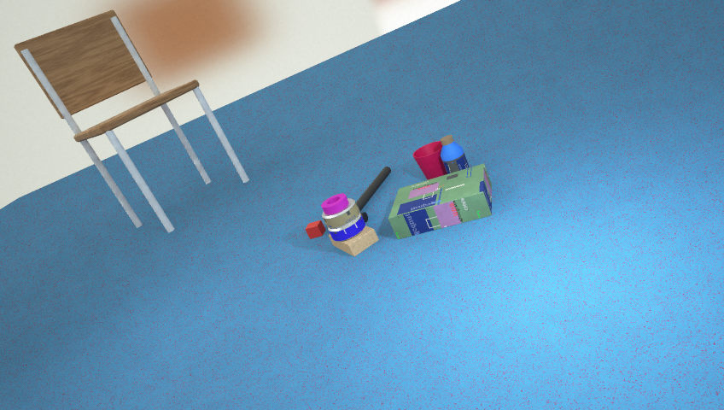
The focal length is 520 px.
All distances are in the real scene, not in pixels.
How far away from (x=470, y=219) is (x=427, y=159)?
0.866 feet

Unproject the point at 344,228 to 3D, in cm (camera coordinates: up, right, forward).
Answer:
(-5.3, -4.0, 117.0)

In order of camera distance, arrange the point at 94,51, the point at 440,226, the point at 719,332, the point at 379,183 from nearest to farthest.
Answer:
1. the point at 719,332
2. the point at 440,226
3. the point at 379,183
4. the point at 94,51

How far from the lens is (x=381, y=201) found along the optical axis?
1.40 metres

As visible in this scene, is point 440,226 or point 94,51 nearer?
point 440,226

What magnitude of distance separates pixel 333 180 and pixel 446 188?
2.126 feet

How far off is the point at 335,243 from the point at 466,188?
0.34m

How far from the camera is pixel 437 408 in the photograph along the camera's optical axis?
683mm

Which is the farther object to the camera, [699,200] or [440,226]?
[440,226]

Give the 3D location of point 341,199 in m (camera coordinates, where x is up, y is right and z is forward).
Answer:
(0.013, -0.045, 1.172)

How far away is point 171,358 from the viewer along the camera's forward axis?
110.4cm

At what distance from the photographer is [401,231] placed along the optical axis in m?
1.15

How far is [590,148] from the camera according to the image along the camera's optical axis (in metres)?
1.17

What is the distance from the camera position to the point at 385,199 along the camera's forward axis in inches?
54.98

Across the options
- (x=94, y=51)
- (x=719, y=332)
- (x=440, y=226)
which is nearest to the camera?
(x=719, y=332)

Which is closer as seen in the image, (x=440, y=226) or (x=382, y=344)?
(x=382, y=344)

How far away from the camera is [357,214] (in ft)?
3.88

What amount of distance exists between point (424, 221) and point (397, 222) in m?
0.06

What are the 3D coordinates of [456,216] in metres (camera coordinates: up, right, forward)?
(-0.024, 0.201, 1.098)

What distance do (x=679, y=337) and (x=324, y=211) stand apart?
740 millimetres

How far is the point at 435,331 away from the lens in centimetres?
82.3

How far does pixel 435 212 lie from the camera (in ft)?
3.62

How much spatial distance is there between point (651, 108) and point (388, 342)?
0.86m
